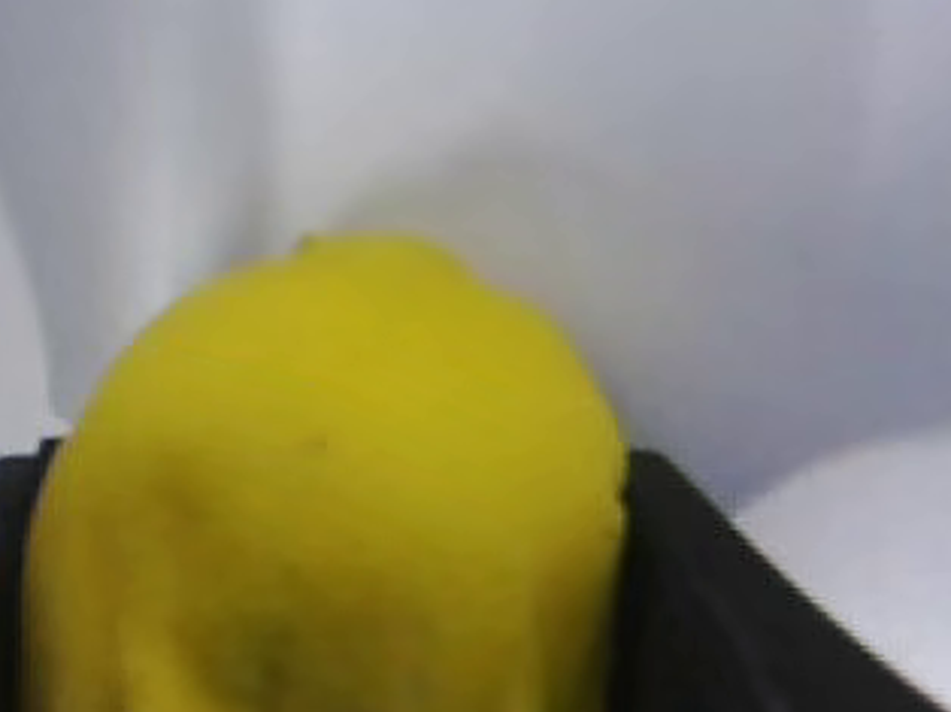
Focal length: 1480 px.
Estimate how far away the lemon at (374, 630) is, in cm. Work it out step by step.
Real size ≈ 3.9 cm
Endpoints: (25, 630), (607, 630)
Size in the image = 607 - 25 = 582 px
Distance = focal length * real size / size in the image = 1480 * 3.9 / 582 = 9.9 cm
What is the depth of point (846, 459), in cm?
12.3
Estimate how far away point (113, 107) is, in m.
0.132
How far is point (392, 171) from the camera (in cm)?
12.6
